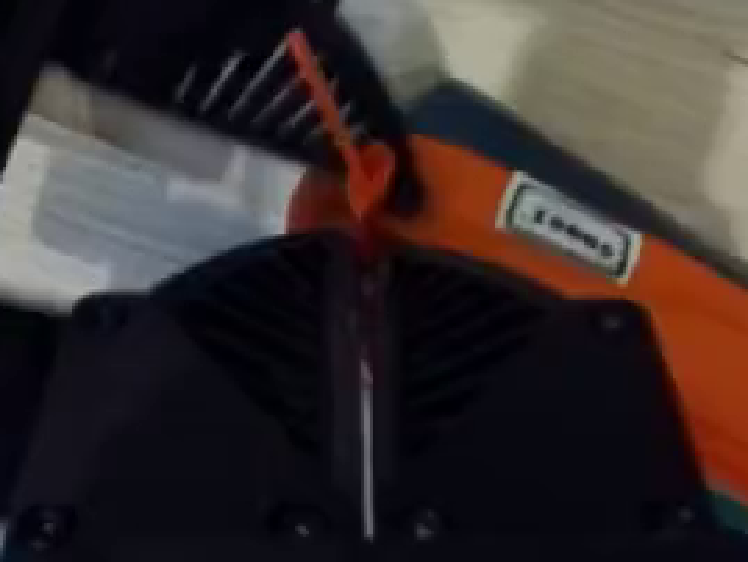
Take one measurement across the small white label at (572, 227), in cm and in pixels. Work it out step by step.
True size ~ 3.3 cm
Edge pixels: (502, 197), (637, 256)
Size in pixels = sqrt((637 - 502)**2 + (256 - 197)**2) = 147 px
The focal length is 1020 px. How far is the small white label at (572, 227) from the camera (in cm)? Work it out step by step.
Depth = focal length * true size / size in pixels = 1020 * 3.3 / 147 = 22.9 cm
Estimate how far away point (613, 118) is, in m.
0.299
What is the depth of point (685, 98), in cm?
29.5
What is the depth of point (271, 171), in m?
0.317
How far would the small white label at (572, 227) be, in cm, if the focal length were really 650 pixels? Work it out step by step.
Depth = focal length * true size / size in pixels = 650 * 3.3 / 147 = 14.6 cm
